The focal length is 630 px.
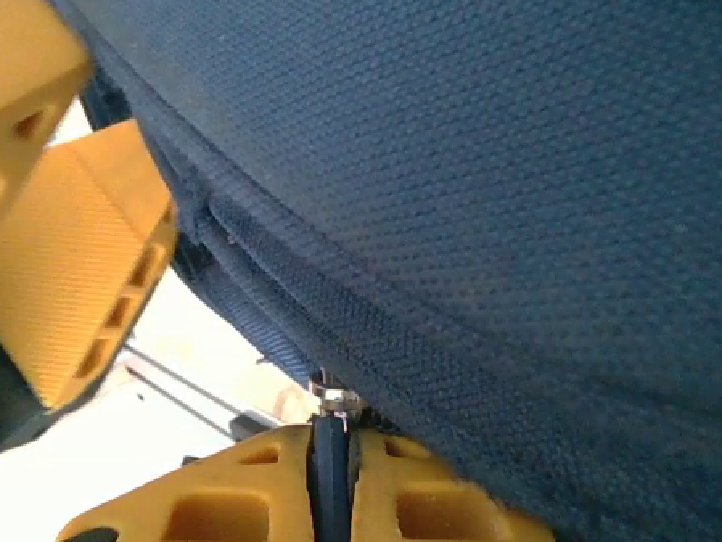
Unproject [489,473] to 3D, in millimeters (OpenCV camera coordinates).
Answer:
(14, 22, 70)

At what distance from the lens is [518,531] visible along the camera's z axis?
0.066 metres

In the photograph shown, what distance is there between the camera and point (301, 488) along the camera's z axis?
0.073 metres

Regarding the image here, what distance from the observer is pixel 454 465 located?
0.246 feet

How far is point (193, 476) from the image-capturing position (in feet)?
0.248

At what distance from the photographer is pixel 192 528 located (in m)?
0.072

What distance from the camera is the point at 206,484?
0.241 feet

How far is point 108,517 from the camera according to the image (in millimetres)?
66

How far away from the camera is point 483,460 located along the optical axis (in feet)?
0.231

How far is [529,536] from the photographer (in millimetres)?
65
